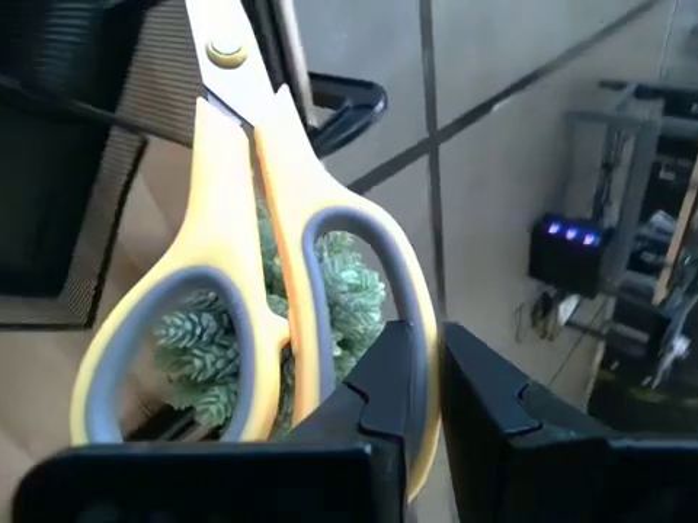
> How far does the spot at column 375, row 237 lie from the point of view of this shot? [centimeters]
11.1 cm
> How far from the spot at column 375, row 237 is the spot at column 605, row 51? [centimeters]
362.9 cm
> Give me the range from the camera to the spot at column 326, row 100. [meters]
0.365 m
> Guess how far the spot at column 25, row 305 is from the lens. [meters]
0.260 m
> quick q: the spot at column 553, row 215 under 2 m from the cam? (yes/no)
no
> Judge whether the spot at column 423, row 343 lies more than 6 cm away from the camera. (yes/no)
yes
